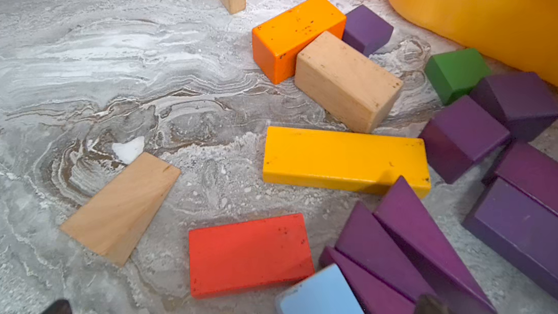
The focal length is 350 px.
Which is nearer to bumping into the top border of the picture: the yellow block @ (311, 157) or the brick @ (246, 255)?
The yellow block
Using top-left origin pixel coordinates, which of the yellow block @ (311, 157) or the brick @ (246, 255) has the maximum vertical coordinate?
The brick
